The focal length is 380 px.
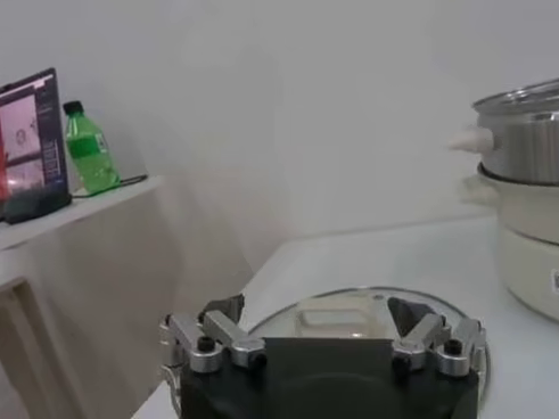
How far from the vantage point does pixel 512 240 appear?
378 mm

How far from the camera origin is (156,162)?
92.4 cm

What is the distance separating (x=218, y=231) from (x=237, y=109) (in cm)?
29.5

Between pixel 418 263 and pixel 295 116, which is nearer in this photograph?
pixel 418 263

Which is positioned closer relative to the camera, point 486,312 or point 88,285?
point 486,312

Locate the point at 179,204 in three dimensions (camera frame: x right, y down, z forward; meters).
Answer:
(-0.244, -0.013, 0.938)

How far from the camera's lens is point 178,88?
0.84 meters

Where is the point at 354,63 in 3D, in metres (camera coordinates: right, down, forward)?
(0.139, -0.268, 0.679)

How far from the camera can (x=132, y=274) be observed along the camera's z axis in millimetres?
1084

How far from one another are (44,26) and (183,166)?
47.7 cm

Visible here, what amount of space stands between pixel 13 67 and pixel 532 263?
1.22 meters

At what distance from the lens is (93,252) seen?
1.12 m

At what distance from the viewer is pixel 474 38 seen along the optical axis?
0.59 metres

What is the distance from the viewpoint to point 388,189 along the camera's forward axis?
723mm

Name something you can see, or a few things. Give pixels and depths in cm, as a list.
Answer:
- laptop (3, 139): 86.1 cm
- cream handle (340, 317): 38.9 cm
- green bottle (88, 148): 69.5 cm

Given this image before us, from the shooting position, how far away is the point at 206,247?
94.7 centimetres

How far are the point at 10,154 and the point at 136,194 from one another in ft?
1.25

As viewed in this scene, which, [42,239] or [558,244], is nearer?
[558,244]
